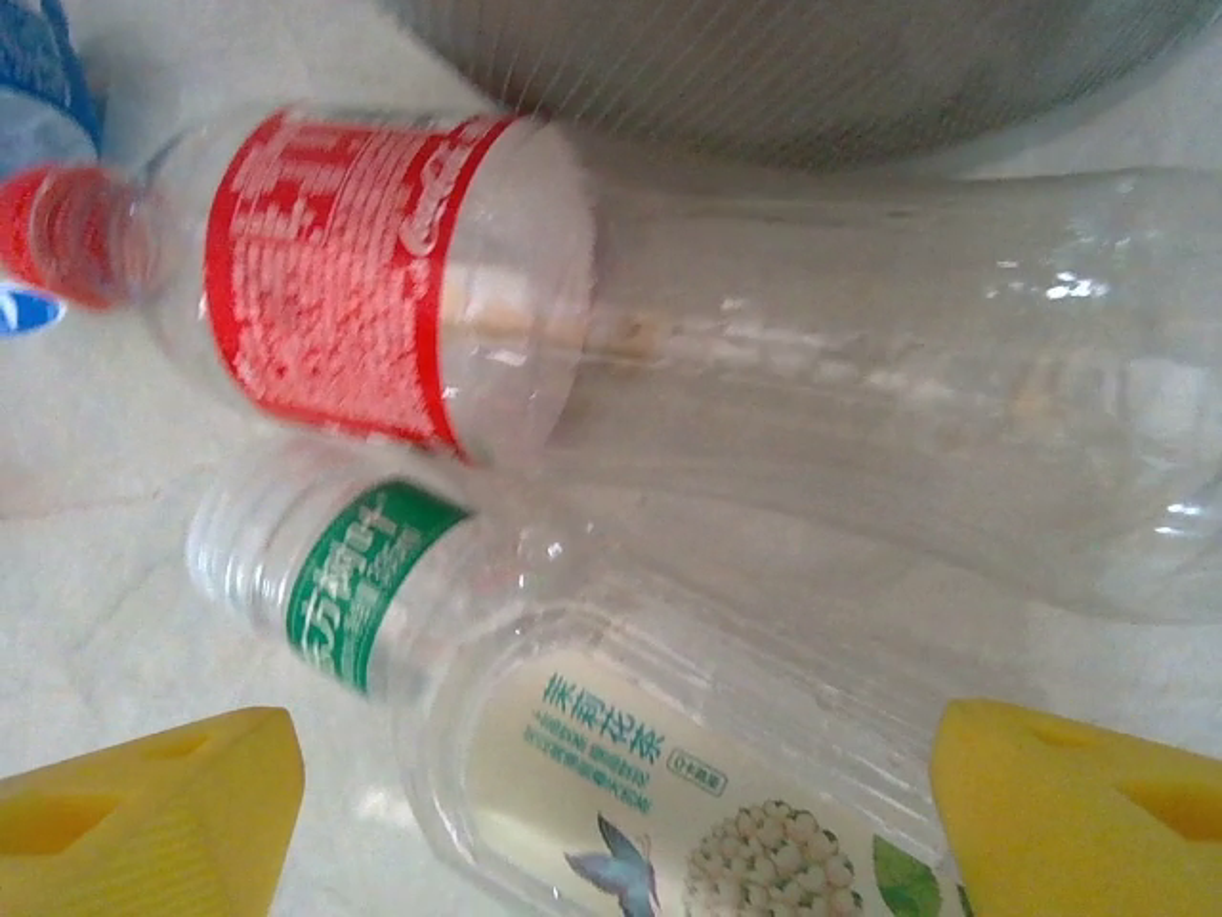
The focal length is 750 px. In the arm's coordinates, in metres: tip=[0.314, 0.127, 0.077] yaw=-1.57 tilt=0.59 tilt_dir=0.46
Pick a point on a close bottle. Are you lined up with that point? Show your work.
Close bottle: at (613, 746)
Where the gripper would land: (617, 740)
Error right in the picture ≈ -0.001 m
Error up in the picture ≈ -0.001 m
Picture right, in the arm's axes = (cos(yaw), sin(yaw)) = (cos(-1.57), sin(-1.57)) = (0.001, -1.000)
Picture up, in the arm's axes = (-sin(yaw), cos(yaw)) = (1.000, 0.001)
Move = error right × picture right + error up × picture up = -0.001 × (0.001, -1.000) + (-0.001) × (1.000, 0.001) = (-0.001, 0.001) m
Goal = tip + move = (0.314, 0.127) + (-0.001, 0.001) = (0.313, 0.128) m
Length of the move = √((-0.001)² + 0.001²) = 0.001 m
Lined up (within 0.02 m)? 0.001 < 0.02, so yes
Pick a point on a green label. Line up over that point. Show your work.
Green label: at (371, 545)
Where the gripper would land: (617, 740)
Error right in the picture ≈ -0.048 m
Error up in the picture ≈ 0.023 m
Picture right, in the arm's axes = (cos(yaw), sin(yaw)) = (cos(-1.57), sin(-1.57)) = (0.001, -1.000)
Picture up, in the arm's axes = (-sin(yaw), cos(yaw)) = (1.000, 0.001)
Move = error right × picture right + error up × picture up = -0.048 × (0.001, -1.000) + 0.023 × (1.000, 0.001) = (0.023, 0.048) m
Goal = tip + move = (0.314, 0.127) + (0.023, 0.048) = (0.337, 0.175) m
Length of the move = √(0.023² + 0.048²) = 0.053 m
Lined up before the move (within 0.02 m)? 0.053 ≥ 0.02, so no
